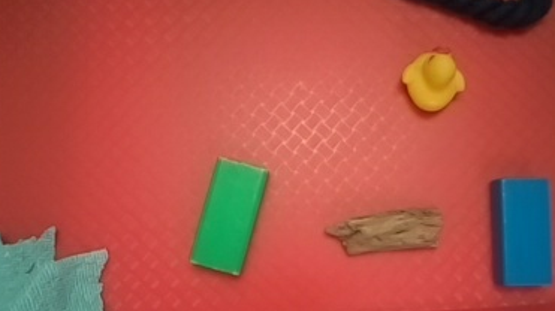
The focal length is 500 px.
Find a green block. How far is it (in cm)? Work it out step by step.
Position in the image: (229, 216)
Opposite edges: (214, 271), (244, 163)
Size in pixels = √((244 − 214)² + (271 − 163)²) = 112 px
True size ≈ 6.0 cm
Distance from the camera = focal length × true size ÷ size in pixels = 500 × 6.0 ÷ 112 = 26.8 cm
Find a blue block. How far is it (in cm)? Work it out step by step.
Position in the image: (522, 231)
Opposite edges: (521, 178), (524, 287)
Size in pixels = √((524 − 521)² + (287 − 178)²) = 109 px
True size ≈ 6.0 cm
Distance from the camera = focal length × true size ÷ size in pixels = 500 × 6.0 ÷ 109 = 27.5 cm
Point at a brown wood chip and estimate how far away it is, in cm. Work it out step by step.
Position in the image: (386, 231)
Opposite edges: (331, 236), (441, 227)
Size in pixels = √((441 − 331)² + (236 − 227)²) = 110 px
True size ≈ 6.0 cm
Distance from the camera = focal length × true size ÷ size in pixels = 500 × 6.0 ÷ 110 = 27.3 cm
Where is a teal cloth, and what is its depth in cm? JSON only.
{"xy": [20, 304], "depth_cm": 26.5}
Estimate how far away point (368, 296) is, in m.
0.274
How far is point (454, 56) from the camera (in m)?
0.282
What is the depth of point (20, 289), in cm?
26.6
